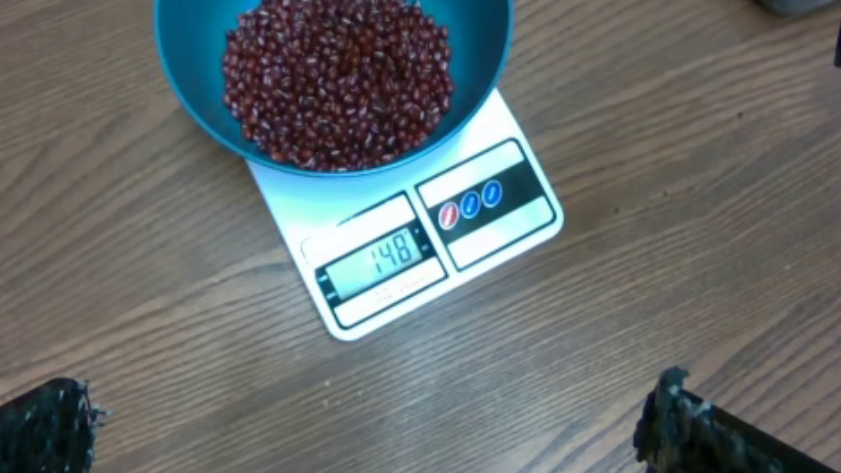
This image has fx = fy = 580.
Q1. fingertips—the small white rectangular scale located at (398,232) distance? A rough figure will do. Spell it out.
A1. Twenty-four centimetres.

